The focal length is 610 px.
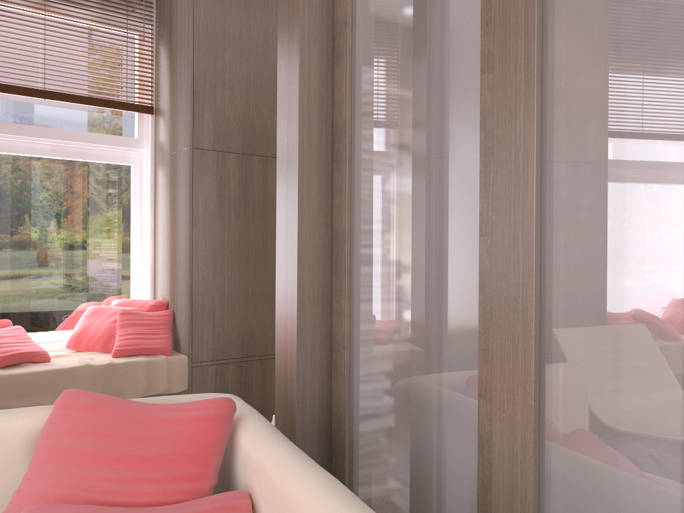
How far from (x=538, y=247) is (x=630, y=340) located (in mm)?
207

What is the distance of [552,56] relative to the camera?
926 millimetres

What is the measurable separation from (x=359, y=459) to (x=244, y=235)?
8.22 ft

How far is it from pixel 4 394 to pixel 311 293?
2216mm

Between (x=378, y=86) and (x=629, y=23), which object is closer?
(x=629, y=23)

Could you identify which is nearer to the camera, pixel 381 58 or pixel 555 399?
pixel 555 399

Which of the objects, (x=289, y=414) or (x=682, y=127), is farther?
(x=289, y=414)

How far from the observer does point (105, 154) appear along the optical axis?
13.5 feet

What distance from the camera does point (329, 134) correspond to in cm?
178

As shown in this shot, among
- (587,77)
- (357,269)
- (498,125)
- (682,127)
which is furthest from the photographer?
(357,269)

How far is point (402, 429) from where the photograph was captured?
1427 millimetres

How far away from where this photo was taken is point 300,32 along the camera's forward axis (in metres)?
1.74

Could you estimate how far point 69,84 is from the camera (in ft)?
12.9

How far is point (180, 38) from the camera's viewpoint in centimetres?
385

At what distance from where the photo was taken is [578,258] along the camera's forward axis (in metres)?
0.88

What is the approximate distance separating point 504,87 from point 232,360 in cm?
320

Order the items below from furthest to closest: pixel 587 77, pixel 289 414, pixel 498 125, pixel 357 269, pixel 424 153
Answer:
pixel 289 414 > pixel 357 269 > pixel 424 153 > pixel 498 125 > pixel 587 77

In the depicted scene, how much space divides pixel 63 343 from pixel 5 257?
0.64 meters

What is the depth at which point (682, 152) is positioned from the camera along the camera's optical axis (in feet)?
2.39

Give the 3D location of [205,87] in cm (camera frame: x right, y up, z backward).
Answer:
(-85, 104, -378)

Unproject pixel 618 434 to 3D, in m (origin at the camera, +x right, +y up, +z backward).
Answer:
(0.37, -0.23, -0.81)

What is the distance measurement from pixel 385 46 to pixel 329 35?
33cm

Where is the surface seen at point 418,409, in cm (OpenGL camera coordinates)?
(17, -34, -136)
